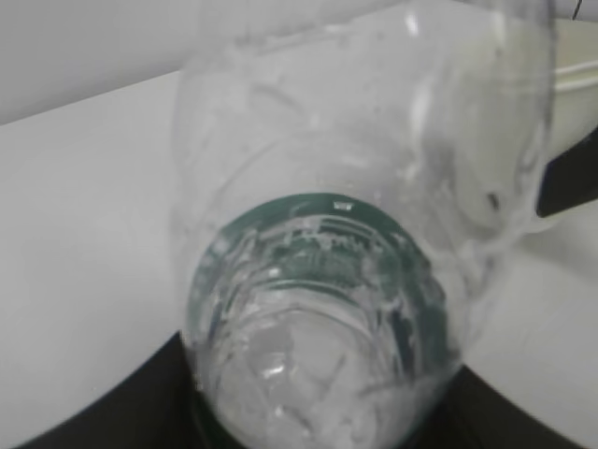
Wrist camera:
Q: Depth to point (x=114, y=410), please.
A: It's about 0.073 m away.
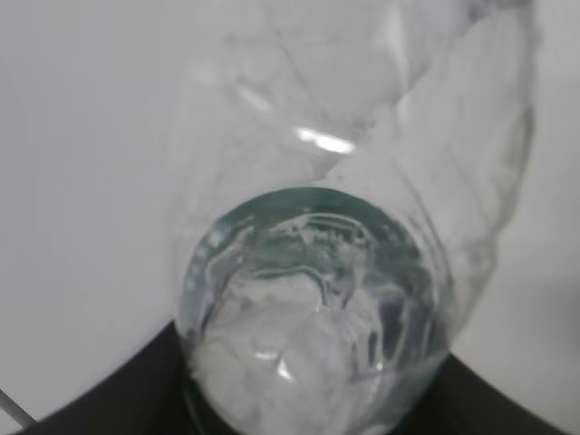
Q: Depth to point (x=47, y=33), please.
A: It's about 0.316 m away.
